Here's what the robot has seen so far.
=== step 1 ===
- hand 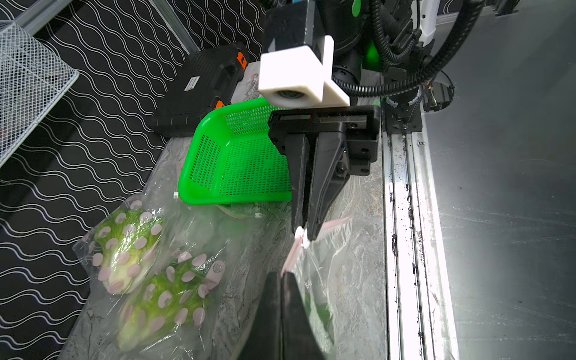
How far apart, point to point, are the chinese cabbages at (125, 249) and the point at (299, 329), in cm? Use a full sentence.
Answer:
The straight-line distance between the chinese cabbages at (125, 249) and the point at (299, 329) is 55.4 centimetres.
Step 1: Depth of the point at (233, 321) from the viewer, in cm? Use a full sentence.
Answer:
Measured from the camera, the point at (233, 321) is 39.6 centimetres away.
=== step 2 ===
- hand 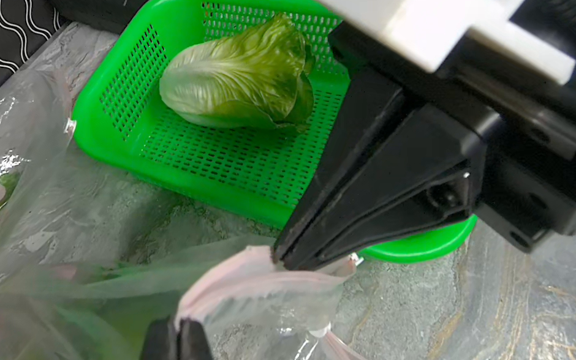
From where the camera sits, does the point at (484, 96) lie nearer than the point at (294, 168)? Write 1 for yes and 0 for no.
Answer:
1
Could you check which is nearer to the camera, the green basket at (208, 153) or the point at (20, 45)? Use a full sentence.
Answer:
Of the point at (20, 45) and the green basket at (208, 153), the one nearer the lens is the green basket at (208, 153).
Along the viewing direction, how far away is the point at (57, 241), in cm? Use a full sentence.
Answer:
The distance between the lens and the point at (57, 241) is 42.5 centimetres.
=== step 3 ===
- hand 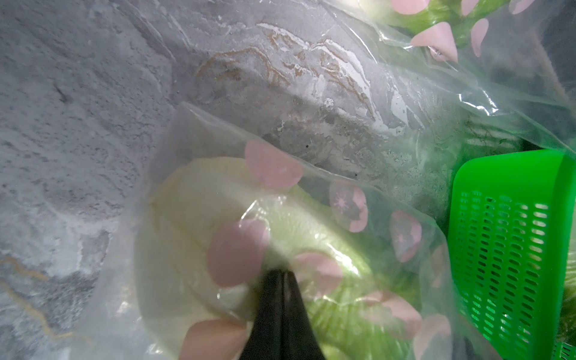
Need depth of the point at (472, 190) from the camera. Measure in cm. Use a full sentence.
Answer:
Measured from the camera, the point at (472, 190) is 22.9 centimetres away.
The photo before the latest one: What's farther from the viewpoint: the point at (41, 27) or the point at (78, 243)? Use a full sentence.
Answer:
Between the point at (41, 27) and the point at (78, 243), the object deeper in the scene is the point at (41, 27).
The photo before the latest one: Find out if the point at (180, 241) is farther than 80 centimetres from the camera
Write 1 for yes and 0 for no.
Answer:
0
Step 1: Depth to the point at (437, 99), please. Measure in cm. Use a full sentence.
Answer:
The estimated depth of the point at (437, 99) from the camera is 46.5 centimetres.
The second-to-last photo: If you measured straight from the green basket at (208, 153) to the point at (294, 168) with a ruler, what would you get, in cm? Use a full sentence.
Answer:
Measured point to point, the green basket at (208, 153) and the point at (294, 168) are 10.2 centimetres apart.
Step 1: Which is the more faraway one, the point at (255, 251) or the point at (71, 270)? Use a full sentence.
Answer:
Of the point at (255, 251) and the point at (71, 270), the more distant from the viewpoint is the point at (71, 270).
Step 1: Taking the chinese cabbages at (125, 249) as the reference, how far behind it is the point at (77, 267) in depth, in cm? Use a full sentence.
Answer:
The depth offset of the point at (77, 267) relative to the chinese cabbages at (125, 249) is 8.4 centimetres.
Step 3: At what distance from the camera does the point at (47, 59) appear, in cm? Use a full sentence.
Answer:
From the lens, the point at (47, 59) is about 9.9 centimetres away.
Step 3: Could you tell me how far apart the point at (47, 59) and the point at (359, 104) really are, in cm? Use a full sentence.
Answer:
The distance of the point at (47, 59) from the point at (359, 104) is about 20.4 centimetres.
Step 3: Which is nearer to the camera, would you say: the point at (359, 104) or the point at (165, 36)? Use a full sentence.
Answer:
Depth-wise, of the point at (359, 104) and the point at (165, 36), the nearer is the point at (165, 36).
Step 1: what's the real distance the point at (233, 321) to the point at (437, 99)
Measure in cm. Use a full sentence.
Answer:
Measured in 3D, the distance from the point at (233, 321) to the point at (437, 99) is 62.9 centimetres.
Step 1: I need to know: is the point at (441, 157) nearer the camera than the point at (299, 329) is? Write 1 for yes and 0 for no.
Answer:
0
